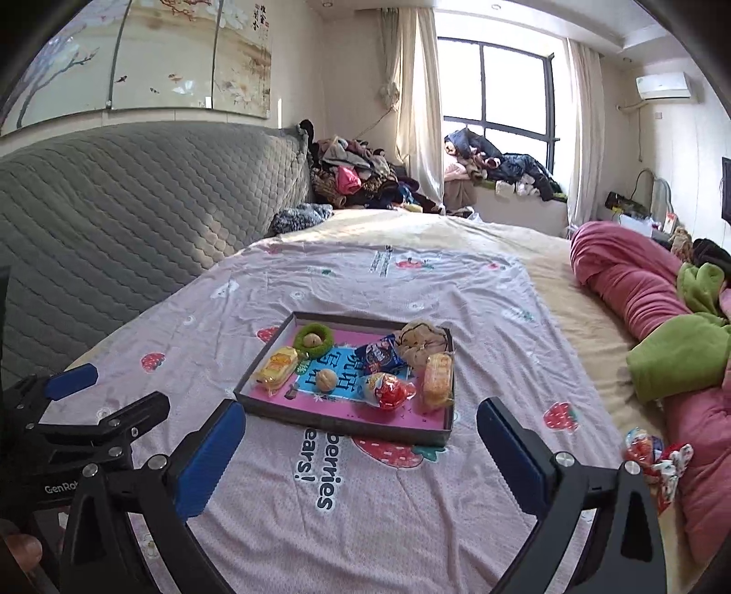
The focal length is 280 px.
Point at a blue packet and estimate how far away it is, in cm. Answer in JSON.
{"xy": [381, 357], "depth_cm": 42.7}
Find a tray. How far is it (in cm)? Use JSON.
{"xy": [343, 421], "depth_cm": 33.6}
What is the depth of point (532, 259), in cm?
94.8
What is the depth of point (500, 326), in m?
0.534
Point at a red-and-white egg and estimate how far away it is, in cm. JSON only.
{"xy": [387, 392], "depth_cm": 34.7}
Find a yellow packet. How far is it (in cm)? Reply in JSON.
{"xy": [277, 367], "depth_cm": 41.6}
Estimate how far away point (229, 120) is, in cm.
111.6
